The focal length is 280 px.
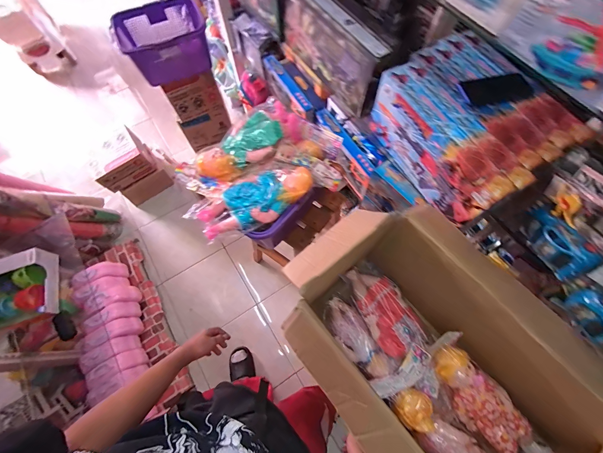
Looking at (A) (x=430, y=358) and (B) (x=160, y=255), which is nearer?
(A) (x=430, y=358)

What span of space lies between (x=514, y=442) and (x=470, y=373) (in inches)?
6.66

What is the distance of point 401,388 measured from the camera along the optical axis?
690mm

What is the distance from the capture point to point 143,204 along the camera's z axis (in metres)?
1.75

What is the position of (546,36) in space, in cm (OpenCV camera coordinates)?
(33.4, -25.9, 37.8)

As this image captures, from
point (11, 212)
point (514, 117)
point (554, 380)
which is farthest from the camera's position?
point (11, 212)

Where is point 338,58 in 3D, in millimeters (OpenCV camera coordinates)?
(107, -487, 802)

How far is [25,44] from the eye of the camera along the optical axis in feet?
6.21

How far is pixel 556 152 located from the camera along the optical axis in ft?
1.91

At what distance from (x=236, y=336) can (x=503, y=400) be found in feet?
3.85

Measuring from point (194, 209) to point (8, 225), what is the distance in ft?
3.36

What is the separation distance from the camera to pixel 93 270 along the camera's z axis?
1.32m

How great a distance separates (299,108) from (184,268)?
106.2 centimetres

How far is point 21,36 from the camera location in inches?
72.77

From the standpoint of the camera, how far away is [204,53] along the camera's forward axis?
1.31 metres

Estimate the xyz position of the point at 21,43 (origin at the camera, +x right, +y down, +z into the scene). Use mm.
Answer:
(-1879, -1230, 1859)

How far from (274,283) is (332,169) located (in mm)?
958

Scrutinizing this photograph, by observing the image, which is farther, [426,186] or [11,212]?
[11,212]

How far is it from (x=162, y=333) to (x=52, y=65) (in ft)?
7.08

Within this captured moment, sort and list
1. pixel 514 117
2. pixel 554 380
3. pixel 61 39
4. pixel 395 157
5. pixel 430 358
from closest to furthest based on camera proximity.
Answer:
1. pixel 554 380
2. pixel 514 117
3. pixel 430 358
4. pixel 395 157
5. pixel 61 39

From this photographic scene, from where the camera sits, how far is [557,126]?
0.62 meters

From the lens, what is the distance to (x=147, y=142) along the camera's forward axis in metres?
1.79

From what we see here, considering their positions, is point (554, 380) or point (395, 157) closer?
point (554, 380)
